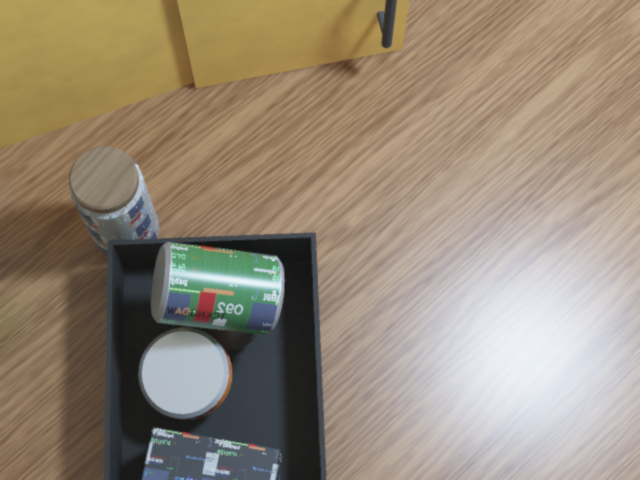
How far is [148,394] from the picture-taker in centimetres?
112.6

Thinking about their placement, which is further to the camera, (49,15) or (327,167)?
(327,167)

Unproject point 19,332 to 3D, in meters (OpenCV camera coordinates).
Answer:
(-0.300, 0.092, 1.210)

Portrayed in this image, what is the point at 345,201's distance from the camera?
125.7 cm

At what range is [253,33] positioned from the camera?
1.211 meters

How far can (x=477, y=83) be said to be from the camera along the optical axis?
51.24 inches

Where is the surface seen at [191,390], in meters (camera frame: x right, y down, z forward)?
(-0.119, 0.140, 1.125)

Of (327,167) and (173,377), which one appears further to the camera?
(327,167)

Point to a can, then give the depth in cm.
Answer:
(217, 288), 108.1 cm

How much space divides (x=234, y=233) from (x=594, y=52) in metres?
0.439

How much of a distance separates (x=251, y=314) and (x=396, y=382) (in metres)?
0.184

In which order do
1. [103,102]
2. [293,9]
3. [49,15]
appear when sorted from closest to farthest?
[49,15] → [293,9] → [103,102]

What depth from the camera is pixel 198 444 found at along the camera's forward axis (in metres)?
1.098

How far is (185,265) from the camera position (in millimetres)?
1078

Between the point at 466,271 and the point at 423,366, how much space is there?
0.109 m

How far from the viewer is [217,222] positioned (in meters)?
1.249

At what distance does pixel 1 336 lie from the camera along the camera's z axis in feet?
3.964

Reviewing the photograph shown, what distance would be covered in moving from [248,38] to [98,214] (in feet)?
0.807
